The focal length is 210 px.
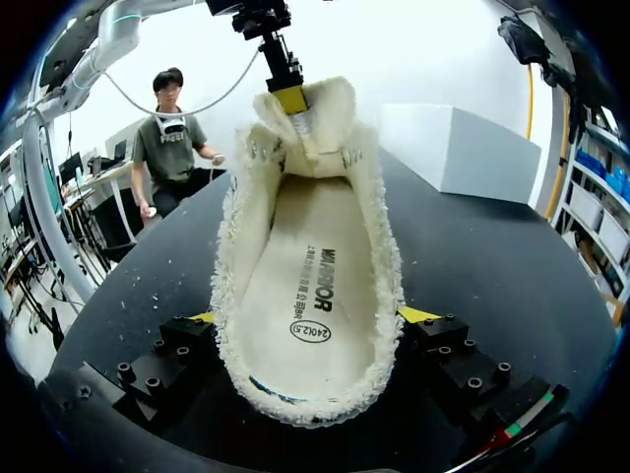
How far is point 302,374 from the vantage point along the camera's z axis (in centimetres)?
6.7

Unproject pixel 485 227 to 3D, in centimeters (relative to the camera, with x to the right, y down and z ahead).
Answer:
(21.8, -0.9, 20.2)

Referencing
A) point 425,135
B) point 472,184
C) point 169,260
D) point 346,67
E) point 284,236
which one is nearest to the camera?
point 284,236

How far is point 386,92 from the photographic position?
0.891 metres

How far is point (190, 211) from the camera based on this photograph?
240 millimetres

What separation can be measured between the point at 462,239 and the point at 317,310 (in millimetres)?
180

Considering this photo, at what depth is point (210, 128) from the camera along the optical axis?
1.274 m

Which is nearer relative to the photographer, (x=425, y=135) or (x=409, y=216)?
(x=409, y=216)

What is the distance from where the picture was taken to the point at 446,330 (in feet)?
0.203

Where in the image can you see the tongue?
[296,122]

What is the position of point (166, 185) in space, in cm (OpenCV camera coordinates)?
(-81.1, -26.3, 89.5)

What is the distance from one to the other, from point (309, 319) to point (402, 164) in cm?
43.4

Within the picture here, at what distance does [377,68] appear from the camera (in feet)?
2.792

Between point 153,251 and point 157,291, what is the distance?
2.61 inches

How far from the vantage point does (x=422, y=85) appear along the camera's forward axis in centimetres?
77.8

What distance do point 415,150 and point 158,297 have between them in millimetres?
458

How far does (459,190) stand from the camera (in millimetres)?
285

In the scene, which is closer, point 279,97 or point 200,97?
point 279,97
